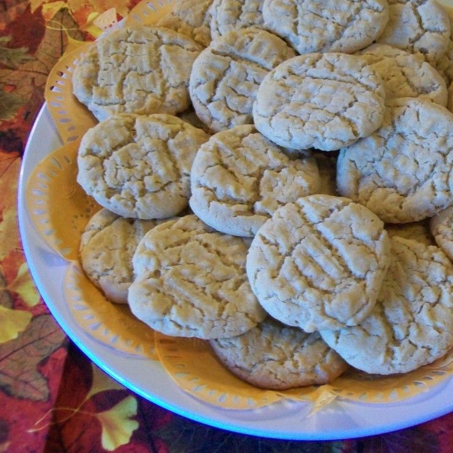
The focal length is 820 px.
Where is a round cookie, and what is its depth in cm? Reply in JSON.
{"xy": [318, 262], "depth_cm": 39.4}
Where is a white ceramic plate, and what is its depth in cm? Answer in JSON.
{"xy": [298, 414], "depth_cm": 38.4}
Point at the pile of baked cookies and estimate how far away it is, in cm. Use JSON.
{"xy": [313, 170], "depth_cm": 43.1}
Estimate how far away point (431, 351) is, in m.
0.40
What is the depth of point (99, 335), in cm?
39.7
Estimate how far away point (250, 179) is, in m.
0.42
